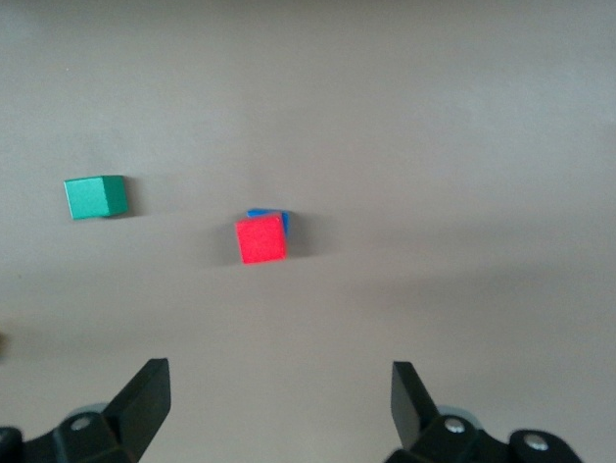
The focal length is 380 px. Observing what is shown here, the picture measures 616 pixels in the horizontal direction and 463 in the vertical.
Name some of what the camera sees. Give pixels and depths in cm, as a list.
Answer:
- red block (261, 238): 42.6 cm
- green cube (95, 196): 46.8 cm

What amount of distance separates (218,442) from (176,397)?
0.097 meters

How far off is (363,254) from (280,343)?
6.98 inches

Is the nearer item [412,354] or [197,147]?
[197,147]

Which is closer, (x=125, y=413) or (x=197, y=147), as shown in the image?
(x=125, y=413)

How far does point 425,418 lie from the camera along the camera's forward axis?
0.371 ft

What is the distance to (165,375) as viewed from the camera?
0.478ft

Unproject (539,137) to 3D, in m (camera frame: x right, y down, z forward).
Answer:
(0.310, -0.126, 0.504)

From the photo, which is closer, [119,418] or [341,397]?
[119,418]

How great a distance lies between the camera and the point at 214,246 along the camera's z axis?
0.528m

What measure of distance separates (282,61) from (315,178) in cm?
15.6

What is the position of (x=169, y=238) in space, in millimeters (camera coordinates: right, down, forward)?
(-192, 10, 527)

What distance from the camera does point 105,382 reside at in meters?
0.561

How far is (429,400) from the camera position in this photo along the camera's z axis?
0.391 feet

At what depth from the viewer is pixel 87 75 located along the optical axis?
493 millimetres

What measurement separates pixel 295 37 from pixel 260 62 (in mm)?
55

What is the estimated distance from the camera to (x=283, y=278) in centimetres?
53.5

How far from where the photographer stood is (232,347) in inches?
21.71
